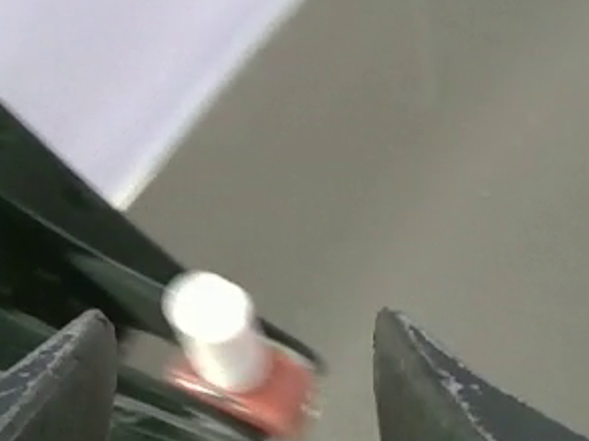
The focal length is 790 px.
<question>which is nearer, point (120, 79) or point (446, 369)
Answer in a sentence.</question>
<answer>That would be point (446, 369).</answer>
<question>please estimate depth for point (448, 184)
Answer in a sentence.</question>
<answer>Point (448, 184) sits about 0.754 m away.</answer>
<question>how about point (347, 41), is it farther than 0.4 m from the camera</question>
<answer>Yes.</answer>
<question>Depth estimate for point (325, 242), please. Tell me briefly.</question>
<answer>Around 0.780 m.</answer>
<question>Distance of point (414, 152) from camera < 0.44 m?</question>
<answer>No.</answer>
